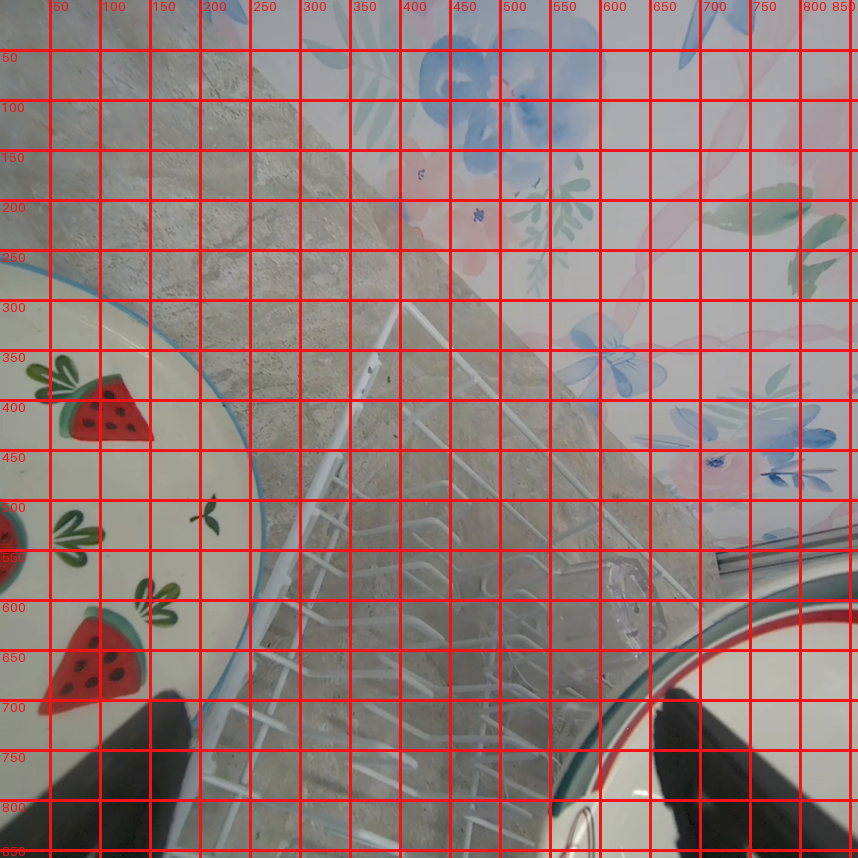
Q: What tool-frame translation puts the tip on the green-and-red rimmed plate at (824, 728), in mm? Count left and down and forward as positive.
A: (-152, +83, +52)
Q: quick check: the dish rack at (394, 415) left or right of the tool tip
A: left
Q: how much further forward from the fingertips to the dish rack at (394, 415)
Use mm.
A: 296
